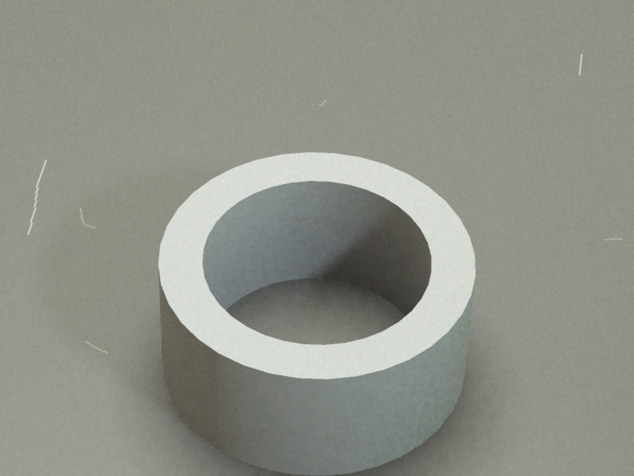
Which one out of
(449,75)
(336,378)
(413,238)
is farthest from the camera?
(449,75)

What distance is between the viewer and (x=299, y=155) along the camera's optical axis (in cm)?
76.3

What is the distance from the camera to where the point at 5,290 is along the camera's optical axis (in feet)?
2.56

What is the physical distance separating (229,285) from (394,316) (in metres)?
0.06

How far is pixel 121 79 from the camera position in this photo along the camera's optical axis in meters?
0.86

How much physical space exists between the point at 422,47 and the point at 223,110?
88 mm

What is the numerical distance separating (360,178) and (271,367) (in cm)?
9.2

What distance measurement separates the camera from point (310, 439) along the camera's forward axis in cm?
71.1

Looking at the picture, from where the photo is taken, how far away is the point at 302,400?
0.70 metres

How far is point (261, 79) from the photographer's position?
0.86m

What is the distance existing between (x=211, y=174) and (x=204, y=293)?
11.8 cm

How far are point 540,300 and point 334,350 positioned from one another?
0.11 m

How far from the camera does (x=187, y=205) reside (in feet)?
2.44

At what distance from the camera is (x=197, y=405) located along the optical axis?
725 mm

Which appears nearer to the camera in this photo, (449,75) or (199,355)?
(199,355)

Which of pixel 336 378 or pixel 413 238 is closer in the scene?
pixel 336 378

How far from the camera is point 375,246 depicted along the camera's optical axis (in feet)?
2.52

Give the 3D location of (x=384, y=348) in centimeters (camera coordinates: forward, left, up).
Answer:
(70.0, -2.2, -3.5)

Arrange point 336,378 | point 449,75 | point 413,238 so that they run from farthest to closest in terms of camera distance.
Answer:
point 449,75
point 413,238
point 336,378

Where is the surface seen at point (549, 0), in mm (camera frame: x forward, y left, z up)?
(904, -96, 98)

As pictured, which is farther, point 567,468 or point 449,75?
point 449,75

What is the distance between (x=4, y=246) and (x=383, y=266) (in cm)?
13.9

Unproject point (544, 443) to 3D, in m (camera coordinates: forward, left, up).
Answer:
(0.736, -0.076, -0.069)
